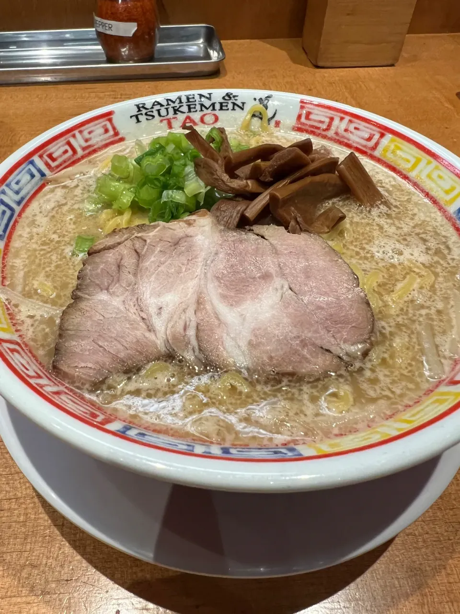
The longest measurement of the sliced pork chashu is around 12.6cm.
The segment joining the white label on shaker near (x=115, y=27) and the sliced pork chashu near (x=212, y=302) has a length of 29.2cm.
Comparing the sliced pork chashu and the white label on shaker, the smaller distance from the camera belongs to the sliced pork chashu.
